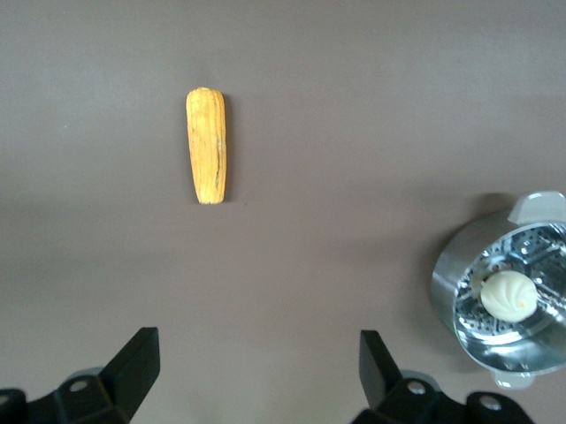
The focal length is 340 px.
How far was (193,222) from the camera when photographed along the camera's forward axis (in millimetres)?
523

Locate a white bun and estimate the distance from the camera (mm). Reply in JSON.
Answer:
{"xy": [506, 294], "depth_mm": 515}

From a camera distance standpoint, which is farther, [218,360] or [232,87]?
[218,360]

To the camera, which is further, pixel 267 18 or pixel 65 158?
pixel 65 158

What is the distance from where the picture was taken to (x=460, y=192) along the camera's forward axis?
0.518 m

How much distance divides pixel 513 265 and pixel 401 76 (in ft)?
1.153

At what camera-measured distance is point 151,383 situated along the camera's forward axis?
0.465 feet

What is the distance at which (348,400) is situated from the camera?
613 millimetres

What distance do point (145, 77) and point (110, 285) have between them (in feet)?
1.072

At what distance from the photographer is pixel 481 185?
0.516 meters

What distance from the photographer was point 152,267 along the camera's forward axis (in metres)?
0.540

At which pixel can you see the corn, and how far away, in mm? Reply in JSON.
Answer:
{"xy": [205, 146], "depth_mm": 452}

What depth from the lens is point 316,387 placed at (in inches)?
23.80

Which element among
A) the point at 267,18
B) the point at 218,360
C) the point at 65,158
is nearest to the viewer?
the point at 267,18

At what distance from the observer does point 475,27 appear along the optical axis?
0.461 meters

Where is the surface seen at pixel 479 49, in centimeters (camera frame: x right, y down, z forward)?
(26.8, -22.6, 46.7)

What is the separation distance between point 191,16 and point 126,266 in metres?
0.379

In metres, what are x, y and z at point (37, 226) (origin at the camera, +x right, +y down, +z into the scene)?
(-0.379, 0.020, 0.519)

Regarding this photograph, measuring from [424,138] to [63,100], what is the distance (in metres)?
0.515
